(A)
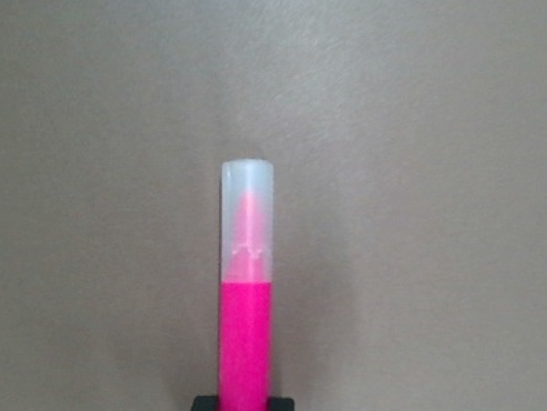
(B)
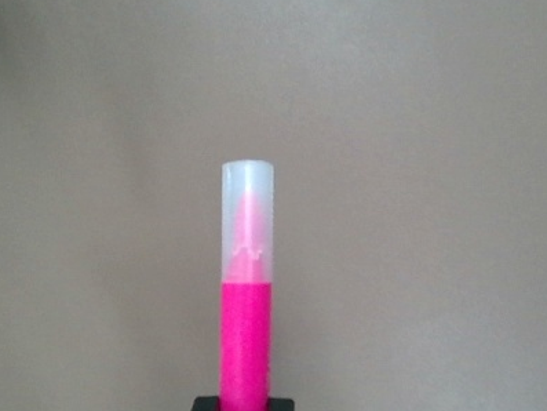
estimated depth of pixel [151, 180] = 353 mm
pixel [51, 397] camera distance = 375 mm
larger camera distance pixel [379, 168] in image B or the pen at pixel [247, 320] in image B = pixel [379, 168] in image B
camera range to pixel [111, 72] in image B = 347 mm
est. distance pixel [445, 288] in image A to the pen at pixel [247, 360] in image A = 67 mm
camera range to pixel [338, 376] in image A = 163 mm
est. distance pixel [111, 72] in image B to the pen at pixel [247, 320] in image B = 253 mm
